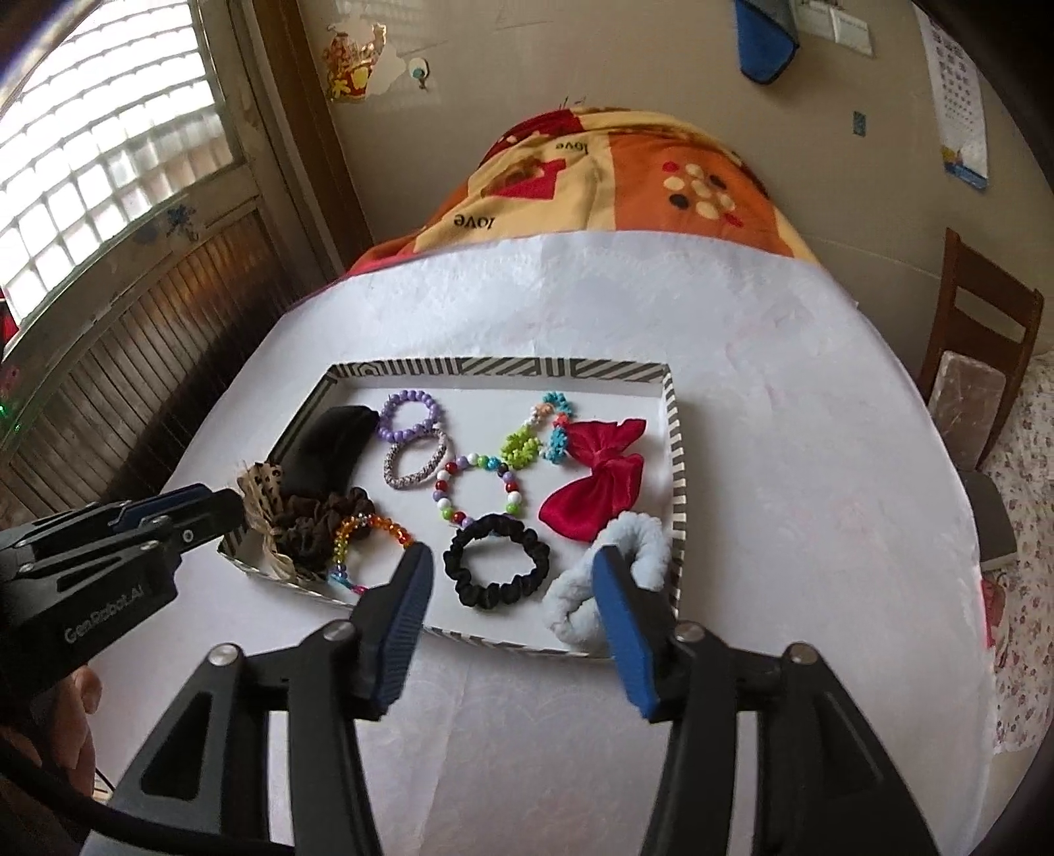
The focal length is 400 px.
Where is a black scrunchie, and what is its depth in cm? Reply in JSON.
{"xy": [477, 596], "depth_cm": 22.7}
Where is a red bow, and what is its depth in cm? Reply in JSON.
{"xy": [580, 509], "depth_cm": 25.3}
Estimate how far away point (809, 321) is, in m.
0.33
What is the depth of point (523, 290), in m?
0.40
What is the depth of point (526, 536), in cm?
25.1
